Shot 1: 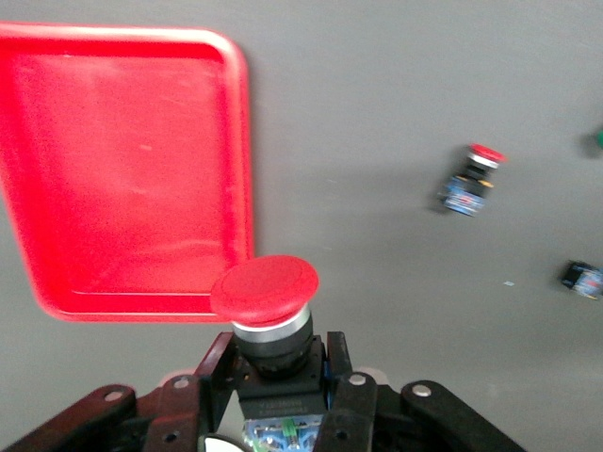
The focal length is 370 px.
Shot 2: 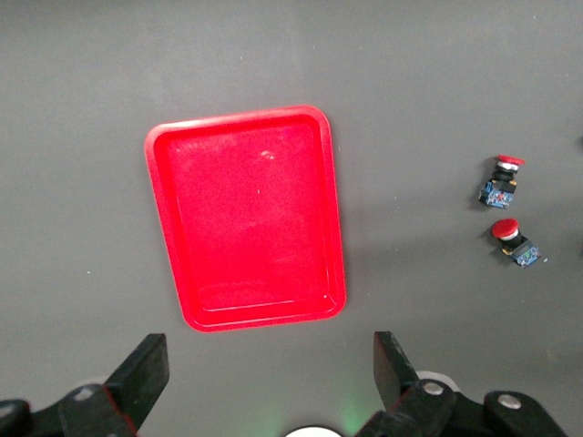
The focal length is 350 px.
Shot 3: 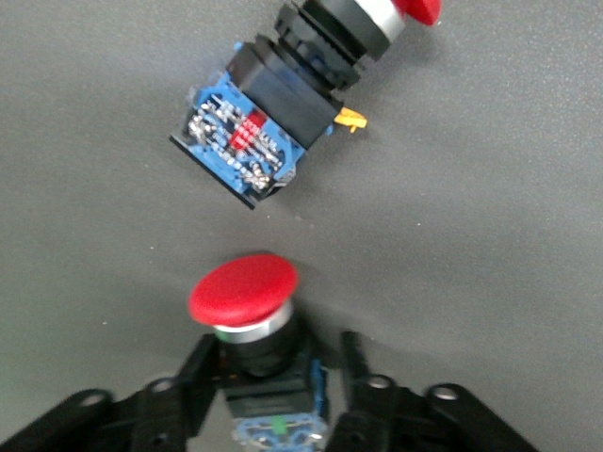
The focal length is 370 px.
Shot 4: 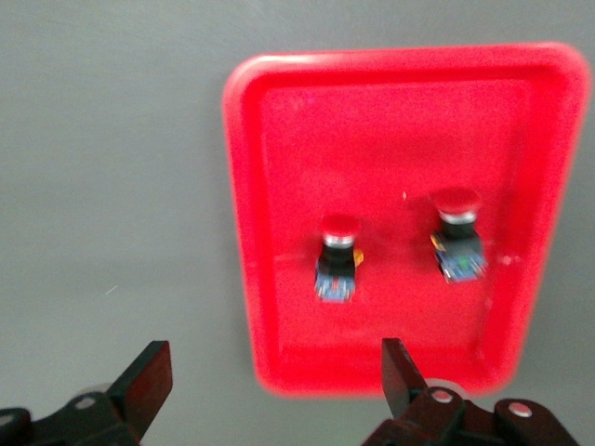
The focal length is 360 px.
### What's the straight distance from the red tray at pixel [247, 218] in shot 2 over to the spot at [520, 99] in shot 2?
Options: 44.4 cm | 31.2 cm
44.4 cm

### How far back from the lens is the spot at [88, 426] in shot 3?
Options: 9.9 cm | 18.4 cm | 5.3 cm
9.9 cm

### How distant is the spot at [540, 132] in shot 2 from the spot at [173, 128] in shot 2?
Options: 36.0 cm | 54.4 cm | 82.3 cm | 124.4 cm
54.4 cm

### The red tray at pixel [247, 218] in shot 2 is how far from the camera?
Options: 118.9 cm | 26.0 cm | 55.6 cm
55.6 cm

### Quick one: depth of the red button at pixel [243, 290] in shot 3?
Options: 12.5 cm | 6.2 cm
12.5 cm

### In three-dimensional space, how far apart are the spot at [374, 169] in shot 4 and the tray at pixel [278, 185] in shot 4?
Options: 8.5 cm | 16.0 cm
8.5 cm

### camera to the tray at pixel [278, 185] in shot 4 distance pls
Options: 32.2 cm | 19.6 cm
32.2 cm

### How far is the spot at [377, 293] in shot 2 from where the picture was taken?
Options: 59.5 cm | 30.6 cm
59.5 cm

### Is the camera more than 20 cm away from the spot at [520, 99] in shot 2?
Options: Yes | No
Yes

